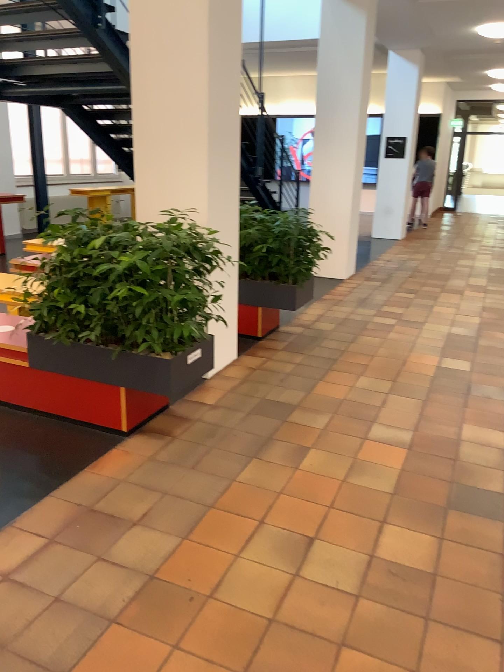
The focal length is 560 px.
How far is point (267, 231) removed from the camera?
4.77 m

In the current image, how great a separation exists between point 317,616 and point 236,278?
2.79 metres

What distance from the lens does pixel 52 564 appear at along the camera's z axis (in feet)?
7.25

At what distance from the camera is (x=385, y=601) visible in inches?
82.0

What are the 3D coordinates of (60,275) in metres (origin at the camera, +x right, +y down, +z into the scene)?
(-1.08, -0.30, 3.18)

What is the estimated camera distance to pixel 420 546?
239 cm

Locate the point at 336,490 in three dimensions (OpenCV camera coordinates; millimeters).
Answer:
(420, 802, 2766)

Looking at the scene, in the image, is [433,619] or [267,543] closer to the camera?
[433,619]

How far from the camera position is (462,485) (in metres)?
2.86

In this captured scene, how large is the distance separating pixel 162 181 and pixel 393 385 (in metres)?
2.18

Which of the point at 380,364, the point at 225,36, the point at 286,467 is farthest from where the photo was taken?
the point at 380,364

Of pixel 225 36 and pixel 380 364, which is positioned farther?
pixel 380 364

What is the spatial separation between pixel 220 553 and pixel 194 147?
2.51m

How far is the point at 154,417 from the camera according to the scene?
11.3 ft

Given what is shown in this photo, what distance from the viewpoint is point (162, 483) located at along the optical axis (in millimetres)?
2783

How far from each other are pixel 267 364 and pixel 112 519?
209cm

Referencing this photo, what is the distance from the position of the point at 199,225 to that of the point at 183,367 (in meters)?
1.00

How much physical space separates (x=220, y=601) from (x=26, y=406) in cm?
202

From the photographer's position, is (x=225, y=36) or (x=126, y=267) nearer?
(x=126, y=267)

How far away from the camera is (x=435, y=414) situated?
3.63 m

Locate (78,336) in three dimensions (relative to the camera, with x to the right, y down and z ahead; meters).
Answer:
(-0.97, 0.04, 3.14)

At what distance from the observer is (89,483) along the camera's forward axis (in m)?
2.75

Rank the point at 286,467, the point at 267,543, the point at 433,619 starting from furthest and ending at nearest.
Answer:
the point at 286,467 → the point at 267,543 → the point at 433,619
